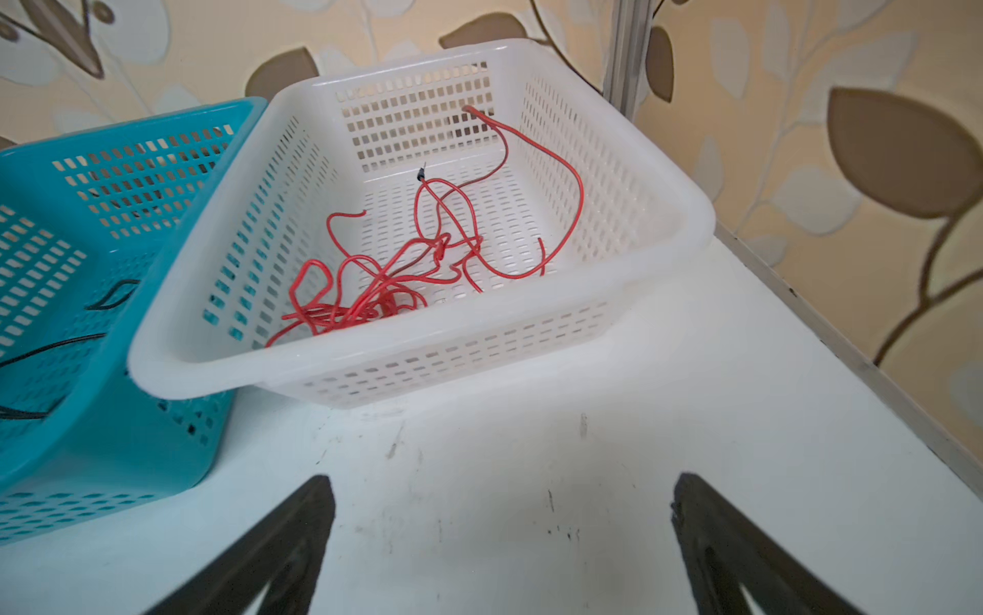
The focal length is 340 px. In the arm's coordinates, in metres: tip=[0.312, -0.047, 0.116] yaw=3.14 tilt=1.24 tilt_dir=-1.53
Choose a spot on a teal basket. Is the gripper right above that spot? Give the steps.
Teal basket: pixel (100, 447)
Spot straight below the gripper: (525, 570)
Offset right in the picture ~ -0.172 m
Offset up in the picture ~ 0.028 m
Picture right, in the arm's axes = (cos(yaw), sin(yaw)) = (cos(3.14), sin(3.14)) = (-1.000, 0.002)
Picture up, in the arm's axes = (-sin(yaw), cos(yaw)) = (-0.002, -1.000)
Move = offset right * picture right + offset up * picture up = -0.172 * (-1.000, 0.002) + 0.028 * (-0.002, -1.000) = (0.172, -0.028) m
Target = tip + move = (0.312, -0.047) + (0.172, -0.028) = (0.484, -0.075) m
Distance to move = sqrt(0.172**2 + (-0.028)**2) = 0.174 m
Lined up (within 0.02 m)? 0.174 >= 0.02, so no
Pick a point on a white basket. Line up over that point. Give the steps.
White basket: pixel (343, 139)
Spot straight below the gripper: (525, 570)
Offset right in the picture ~ -0.186 m
Offset up in the picture ~ 0.360 m
Picture right, in the arm's axes = (cos(yaw), sin(yaw)) = (cos(3.14), sin(3.14)) = (-1.000, 0.002)
Picture up, in the arm's axes = (-sin(yaw), cos(yaw)) = (-0.002, -1.000)
Move = offset right * picture right + offset up * picture up = -0.186 * (-1.000, 0.002) + 0.360 * (-0.002, -1.000) = (0.185, -0.360) m
Target = tip + move = (0.312, -0.047) + (0.185, -0.360) = (0.497, -0.407) m
Distance to move = sqrt(0.185**2 + (-0.360)**2) = 0.405 m
Lined up already (within 0.02 m)? 0.405 >= 0.02, so no
